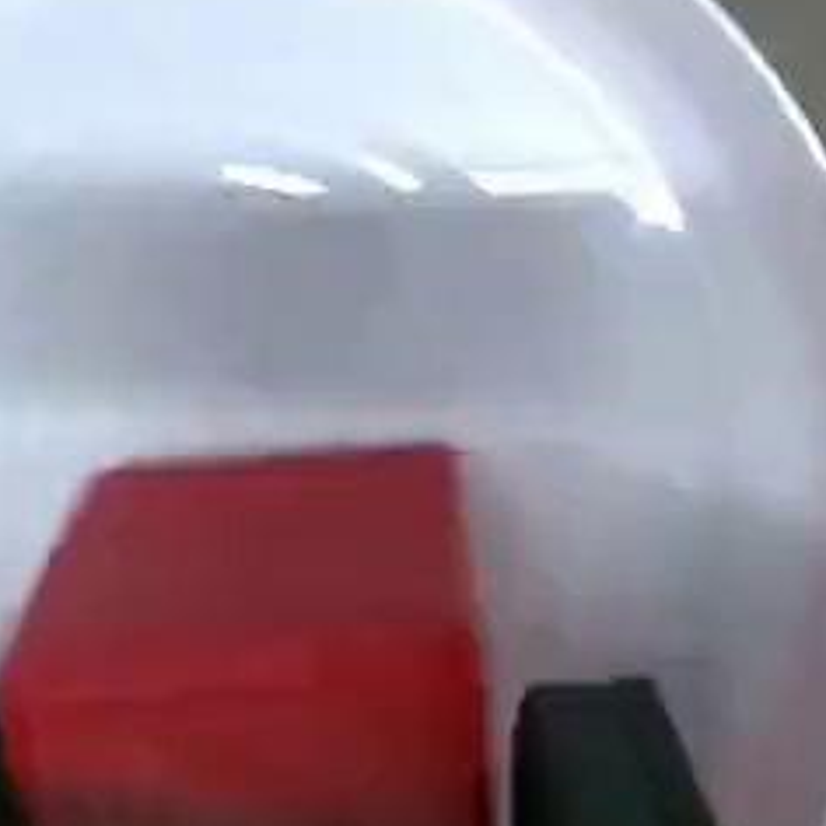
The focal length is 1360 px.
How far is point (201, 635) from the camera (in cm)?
13.1
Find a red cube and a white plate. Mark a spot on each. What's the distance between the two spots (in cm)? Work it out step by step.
Red cube: pixel (243, 698), depth ≈ 12.8 cm
White plate: pixel (152, 113), depth ≈ 18.6 cm
Gap across the image ≈ 6.6 cm
Depth gap = 18.6 − 12.8 = 5.8 cm
Total distance = √(gap across the image² + depth gap²) = √(6.6² + 5.8²) = 8.8 cm
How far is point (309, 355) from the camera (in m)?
0.19
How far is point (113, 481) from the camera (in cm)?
18.3
